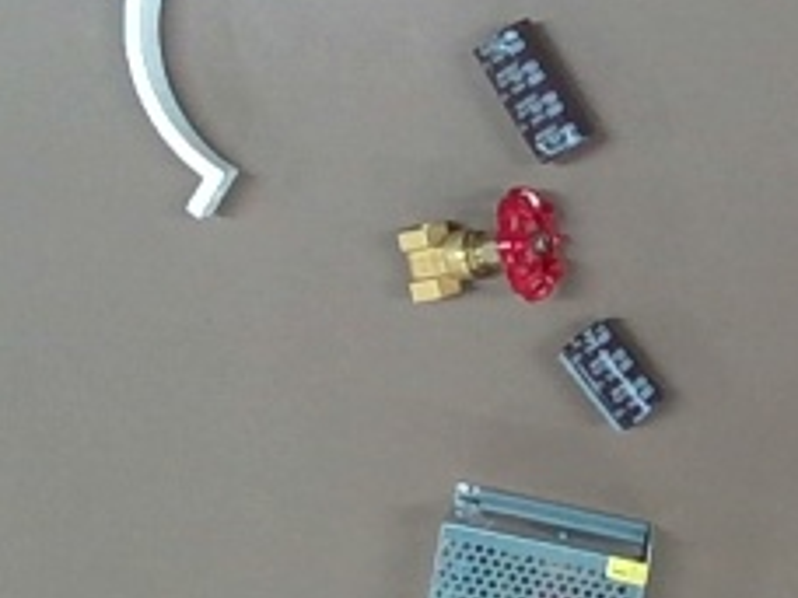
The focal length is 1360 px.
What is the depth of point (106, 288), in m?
0.670
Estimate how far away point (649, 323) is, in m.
0.648
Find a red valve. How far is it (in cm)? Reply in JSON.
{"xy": [533, 236], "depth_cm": 61.0}
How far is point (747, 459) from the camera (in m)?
0.654
